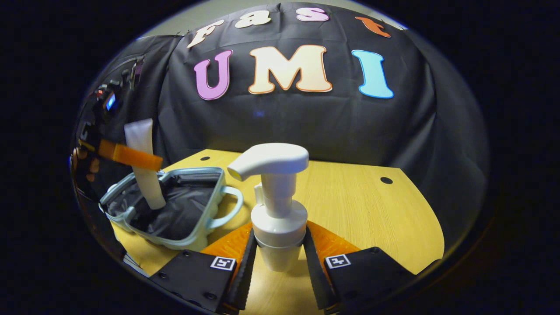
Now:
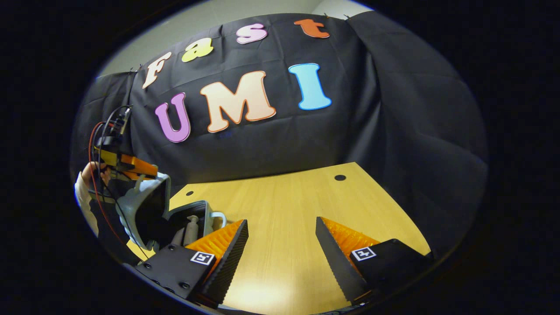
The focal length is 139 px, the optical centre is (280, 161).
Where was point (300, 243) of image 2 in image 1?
hidden
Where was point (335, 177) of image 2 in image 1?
[381, 179]
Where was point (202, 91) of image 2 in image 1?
[252, 52]
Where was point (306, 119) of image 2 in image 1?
[364, 104]
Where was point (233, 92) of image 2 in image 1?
[288, 58]
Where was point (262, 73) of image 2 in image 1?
[323, 48]
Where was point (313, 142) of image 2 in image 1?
[365, 132]
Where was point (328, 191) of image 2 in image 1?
[374, 192]
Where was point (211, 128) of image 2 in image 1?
[252, 89]
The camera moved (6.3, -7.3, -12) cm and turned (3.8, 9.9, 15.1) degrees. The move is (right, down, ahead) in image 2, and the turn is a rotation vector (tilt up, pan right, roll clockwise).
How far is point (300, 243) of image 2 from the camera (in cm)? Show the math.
Match in image 1: hidden, so can't triangulate
Estimated depth ~ 32.0 cm
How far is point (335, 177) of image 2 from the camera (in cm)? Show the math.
Match in image 1: (381, 179)
Lens distortion: too large to triangulate
Estimated depth ~ 62.8 cm
